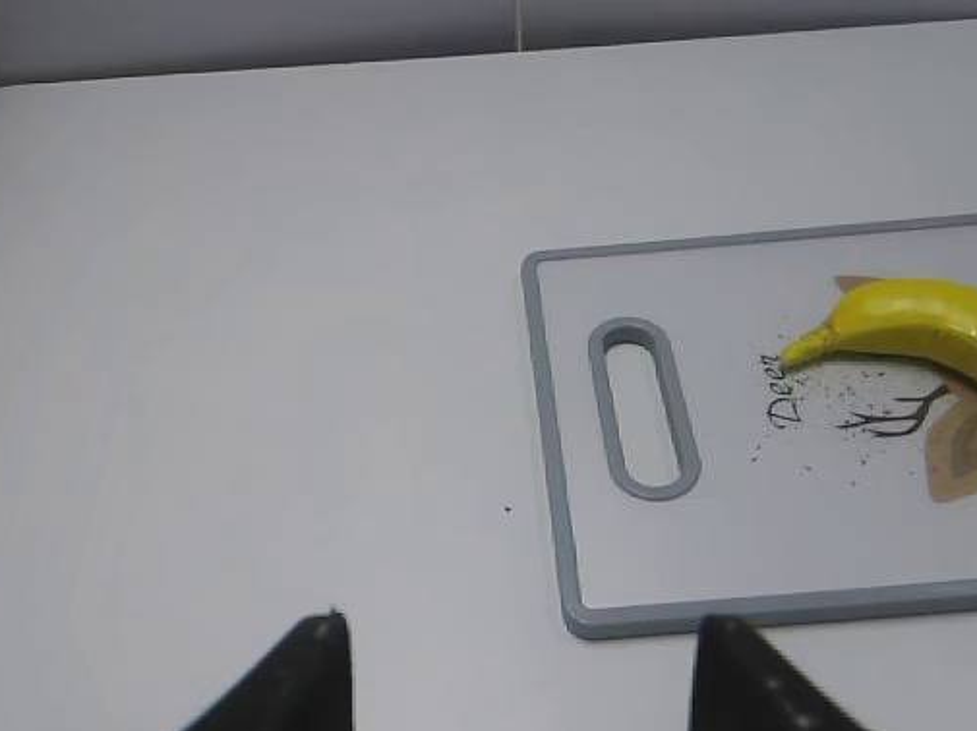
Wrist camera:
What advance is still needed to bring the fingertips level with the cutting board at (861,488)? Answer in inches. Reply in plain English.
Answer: For the fingertips to be even with the cutting board at (861,488), the arm must advance 10.7 in.
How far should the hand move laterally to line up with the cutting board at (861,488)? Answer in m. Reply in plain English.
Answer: The left/right displacement of the cutting board at (861,488) relative to the tool tip is 0.148 m to the right.
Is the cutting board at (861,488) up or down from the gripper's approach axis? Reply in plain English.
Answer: To aim directly at the cutting board at (861,488), the end effector must shift, in its own frame, down.
